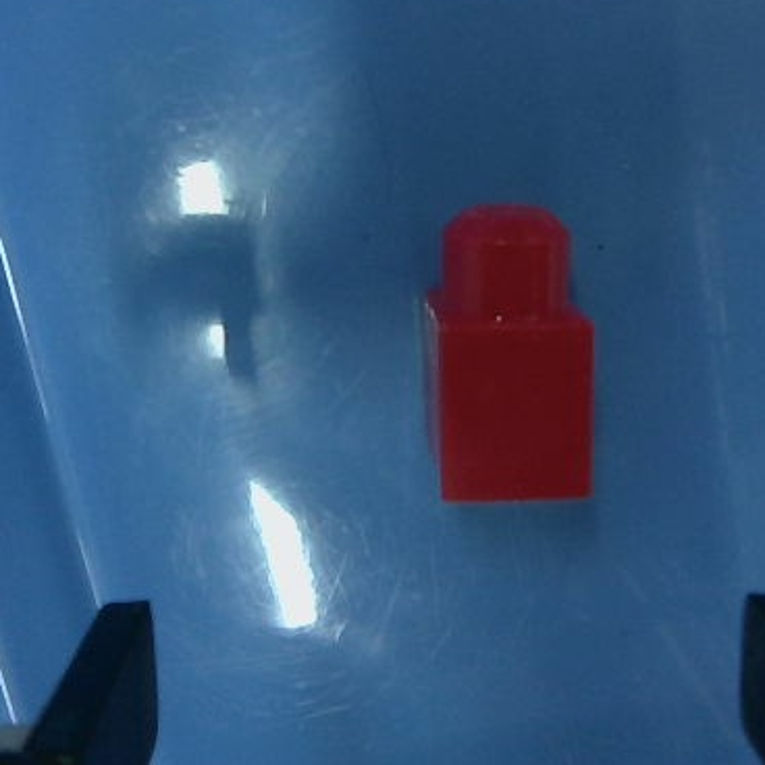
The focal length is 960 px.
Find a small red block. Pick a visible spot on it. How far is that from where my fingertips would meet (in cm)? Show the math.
Where the fingertips would meet: at (442, 619), depth ≈ 16.0 cm
Small red block: at (512, 364), depth ≈ 19.3 cm
Ahead = object depth - fingertip depth = 19.3 - 16.0 = 3.3 cm
Right of the fingertips ≈ 1.7 cm
Down from the fingertips ≈ -3.9 cm
Distance = sqrt(ahead^2 + right^2 + down^2) = sqrt(3.3^2 + 1.7^2 + (-3.9)^2) = 5.4 cm
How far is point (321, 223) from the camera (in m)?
0.22
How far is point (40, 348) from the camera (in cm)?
21.9
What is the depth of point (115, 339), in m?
0.22
